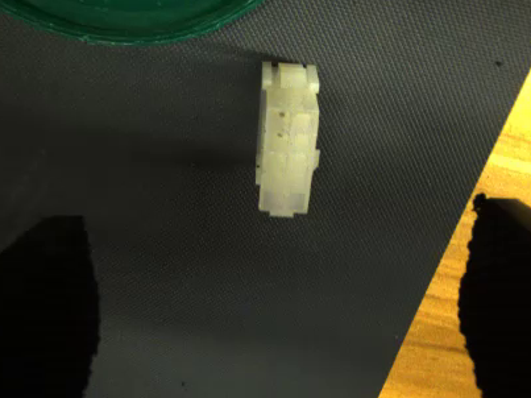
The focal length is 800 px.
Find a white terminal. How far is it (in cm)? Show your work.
Position in the image: (293, 191)
Edges: (284, 216), (294, 65)
Span in pixels = √((294 - 284)² + (216 - 65)²) = 151 px
True span ≈ 3.2 cm
Distance = focal length × true span / span in pixels = 800 × 3.2 / 151 = 17.0 cm
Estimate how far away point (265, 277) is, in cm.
19.5
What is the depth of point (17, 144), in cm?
17.7
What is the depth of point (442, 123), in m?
0.179
